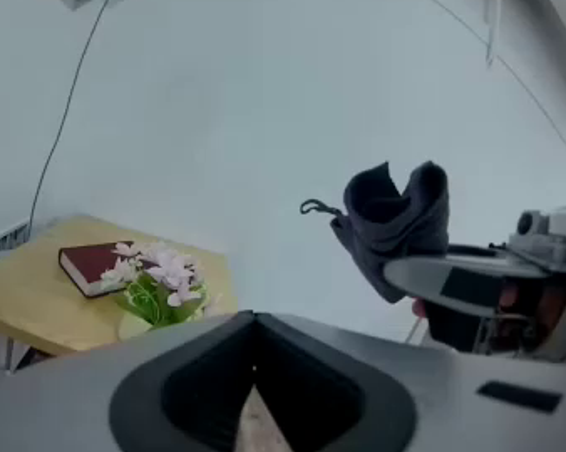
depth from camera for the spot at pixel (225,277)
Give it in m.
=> 0.83 metres
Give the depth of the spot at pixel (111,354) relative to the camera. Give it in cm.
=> 7 centimetres
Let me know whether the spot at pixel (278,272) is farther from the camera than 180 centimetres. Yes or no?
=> no
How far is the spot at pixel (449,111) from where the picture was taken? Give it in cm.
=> 110 centimetres
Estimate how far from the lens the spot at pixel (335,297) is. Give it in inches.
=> 50 inches
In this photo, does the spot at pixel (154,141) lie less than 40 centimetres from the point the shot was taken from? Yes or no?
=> no
